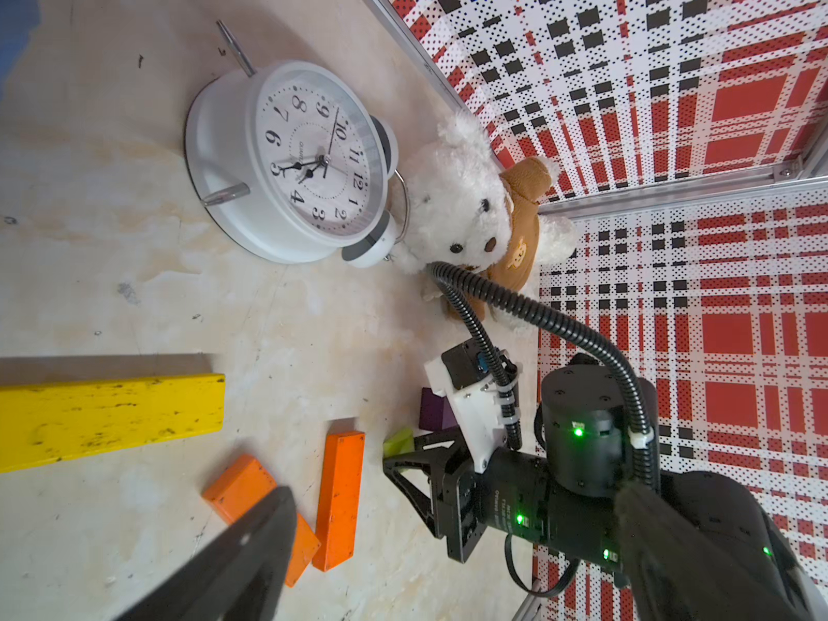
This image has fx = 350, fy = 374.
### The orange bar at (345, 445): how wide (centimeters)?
In reality, the orange bar at (345, 445) is 3.0 cm wide.

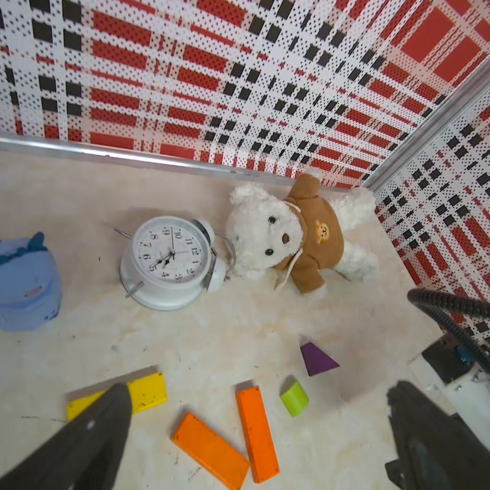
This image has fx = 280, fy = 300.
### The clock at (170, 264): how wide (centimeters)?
In reality, the clock at (170, 264) is 12.1 cm wide.

